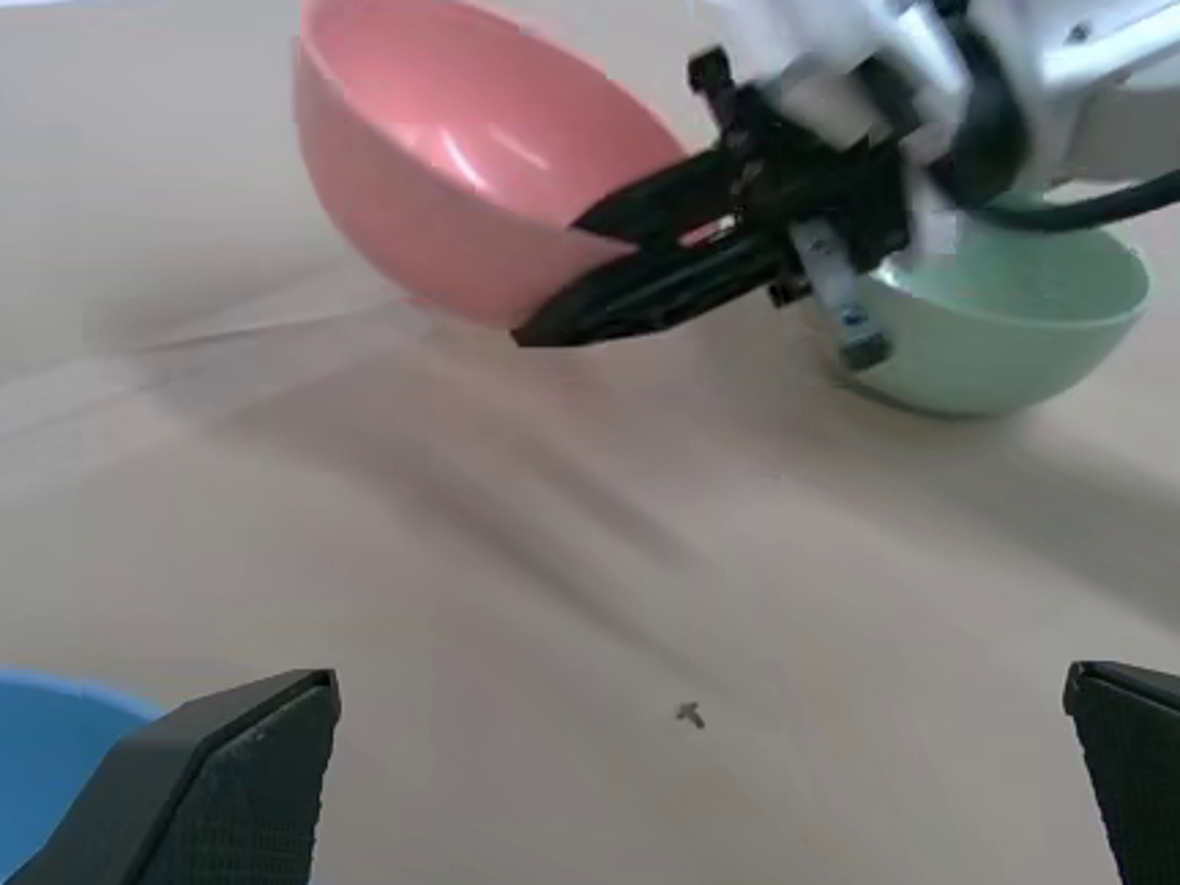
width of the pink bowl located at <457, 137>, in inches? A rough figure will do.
4 in.
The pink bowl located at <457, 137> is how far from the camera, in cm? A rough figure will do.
36 cm.
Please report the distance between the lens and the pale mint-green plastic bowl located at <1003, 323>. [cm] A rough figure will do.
35 cm.
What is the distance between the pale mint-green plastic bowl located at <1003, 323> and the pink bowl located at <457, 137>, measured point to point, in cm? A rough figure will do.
19 cm.
